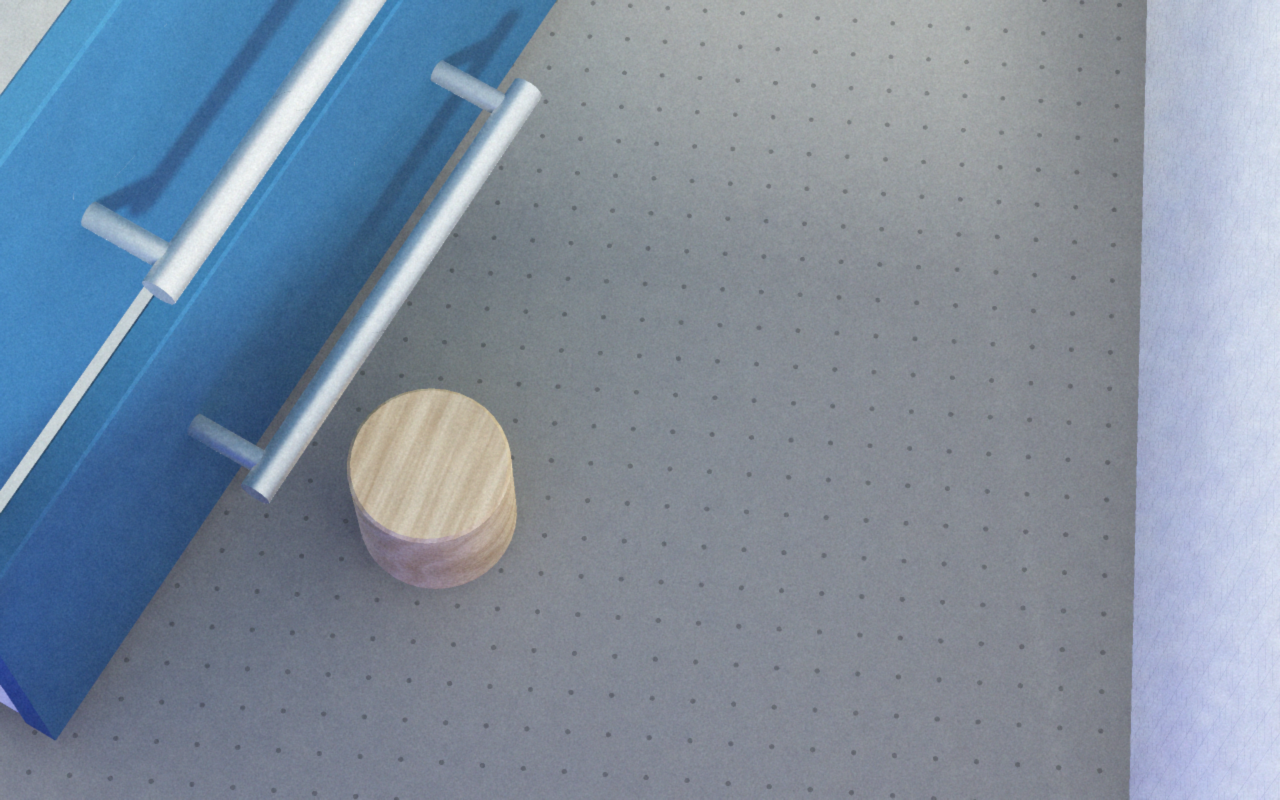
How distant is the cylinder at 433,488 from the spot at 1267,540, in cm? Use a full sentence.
The real-world distance between the spot at 1267,540 and the cylinder at 433,488 is approximately 32 cm.
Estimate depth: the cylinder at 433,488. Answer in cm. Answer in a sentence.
The distance between the camera and the cylinder at 433,488 comes out to 108 cm.
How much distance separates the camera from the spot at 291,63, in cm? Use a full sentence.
The estimated depth of the spot at 291,63 from the camera is 100 cm.
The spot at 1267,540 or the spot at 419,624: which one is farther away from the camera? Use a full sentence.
Of the spot at 1267,540 and the spot at 419,624, the one sitting further away is the spot at 419,624.
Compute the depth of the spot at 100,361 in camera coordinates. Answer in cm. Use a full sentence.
As far as I can tell, the spot at 100,361 is 114 cm from the camera.
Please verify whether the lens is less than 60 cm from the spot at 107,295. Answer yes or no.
no
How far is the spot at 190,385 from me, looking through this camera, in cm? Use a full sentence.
Seen from the camera, the spot at 190,385 lies at a depth of 103 cm.
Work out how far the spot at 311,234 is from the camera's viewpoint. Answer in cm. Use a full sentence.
The spot at 311,234 appears at a camera distance of 107 cm.
